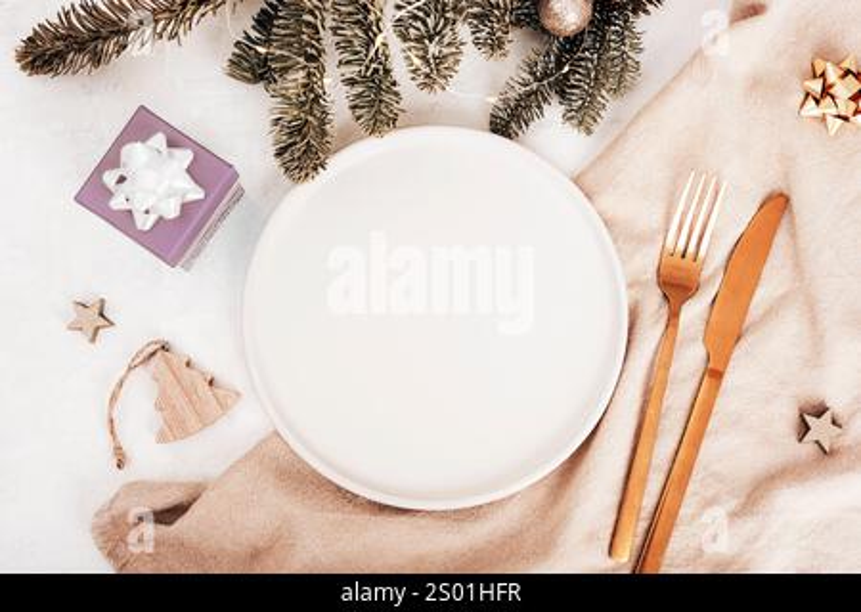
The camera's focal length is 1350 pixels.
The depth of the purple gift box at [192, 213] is 68.0 centimetres.
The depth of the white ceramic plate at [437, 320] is 72.9 centimetres.
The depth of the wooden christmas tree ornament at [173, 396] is 73.4 centimetres.
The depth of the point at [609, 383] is 71.3 centimetres.
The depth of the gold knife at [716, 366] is 73.4 centimetres.
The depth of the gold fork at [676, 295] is 73.3 centimetres.
